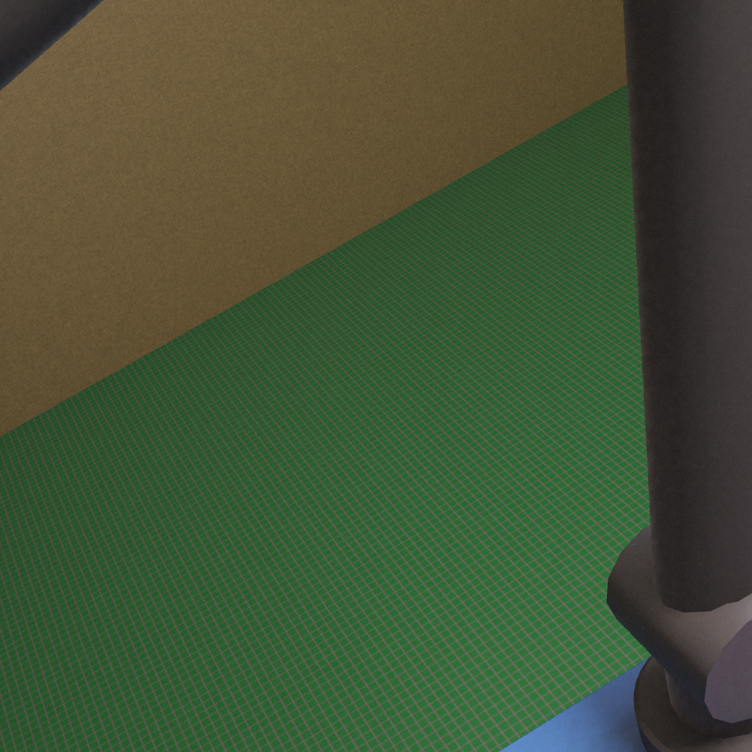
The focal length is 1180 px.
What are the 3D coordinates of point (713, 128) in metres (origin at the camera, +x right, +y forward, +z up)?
(0.162, 0.565, 0.118)

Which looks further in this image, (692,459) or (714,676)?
(714,676)

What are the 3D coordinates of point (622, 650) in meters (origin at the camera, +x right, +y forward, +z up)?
(0.417, 1.996, -0.466)

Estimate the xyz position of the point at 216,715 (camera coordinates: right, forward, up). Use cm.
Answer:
(-28.6, 211.6, -61.0)

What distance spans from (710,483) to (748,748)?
0.239 m

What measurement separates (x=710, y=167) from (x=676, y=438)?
0.571 feet

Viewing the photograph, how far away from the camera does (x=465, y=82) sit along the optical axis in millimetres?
3339

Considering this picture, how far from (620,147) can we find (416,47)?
0.651 meters

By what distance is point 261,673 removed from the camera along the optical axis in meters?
2.166

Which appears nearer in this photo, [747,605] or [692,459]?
[692,459]

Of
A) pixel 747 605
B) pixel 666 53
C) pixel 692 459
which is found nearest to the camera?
pixel 666 53

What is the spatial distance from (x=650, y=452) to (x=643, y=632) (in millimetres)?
150

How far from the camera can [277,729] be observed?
2055 mm

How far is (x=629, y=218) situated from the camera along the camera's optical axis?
3.052m

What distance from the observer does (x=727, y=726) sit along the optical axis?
0.815 meters

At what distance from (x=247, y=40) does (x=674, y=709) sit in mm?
2412

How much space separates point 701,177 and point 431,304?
2402 millimetres

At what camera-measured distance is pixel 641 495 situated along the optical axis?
226.6 centimetres

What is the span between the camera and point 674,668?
0.770 metres

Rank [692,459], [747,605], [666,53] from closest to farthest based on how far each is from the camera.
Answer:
1. [666,53]
2. [692,459]
3. [747,605]

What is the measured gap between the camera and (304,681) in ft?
6.968

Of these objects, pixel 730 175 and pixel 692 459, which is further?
pixel 692 459

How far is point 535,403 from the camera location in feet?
8.421
